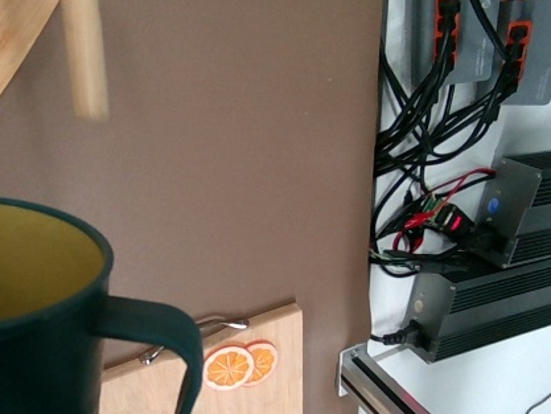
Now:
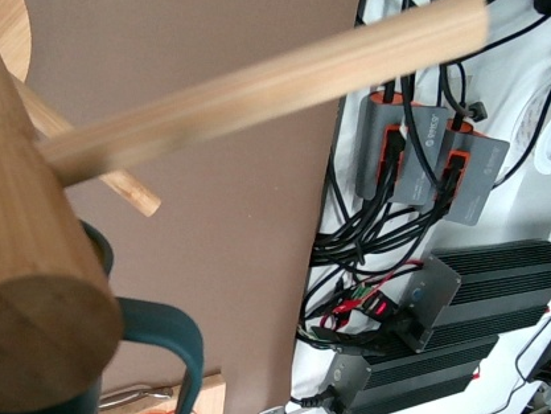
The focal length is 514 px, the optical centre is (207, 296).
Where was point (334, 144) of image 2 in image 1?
[384, 32]
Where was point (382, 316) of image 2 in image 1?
[459, 232]
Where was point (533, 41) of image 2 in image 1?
out of view
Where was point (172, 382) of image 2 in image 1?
[246, 313]
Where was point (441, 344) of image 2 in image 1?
[529, 257]
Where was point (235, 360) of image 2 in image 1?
[309, 288]
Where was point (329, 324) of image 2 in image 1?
[403, 247]
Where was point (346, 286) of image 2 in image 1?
[415, 198]
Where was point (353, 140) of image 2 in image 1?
[403, 26]
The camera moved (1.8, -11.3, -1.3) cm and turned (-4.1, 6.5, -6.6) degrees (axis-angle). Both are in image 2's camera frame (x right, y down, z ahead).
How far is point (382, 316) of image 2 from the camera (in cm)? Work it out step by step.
Match in image 1: (459, 232)
Lens distortion: small
With the camera's turn undone = (459, 232) rotated by (4.1, -6.5, 6.6) degrees = (400, 223)
Parallax in y = 223 - 316 = -93 px
Pixels from centre = 223 - 296 = -73 px
Depth = (focal length · move down - pixels from centre · move ahead) / parallax = (514 · (-11.3) - (-73) · (-1.3)) / (-93) = (-5808.2 - 94.9) / (-93) = -5903.1 / (-93) = 63.5 cm
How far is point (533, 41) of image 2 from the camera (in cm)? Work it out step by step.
Match in image 1: out of view, so can't triangulate
Estimated depth ≈ 47.9 cm
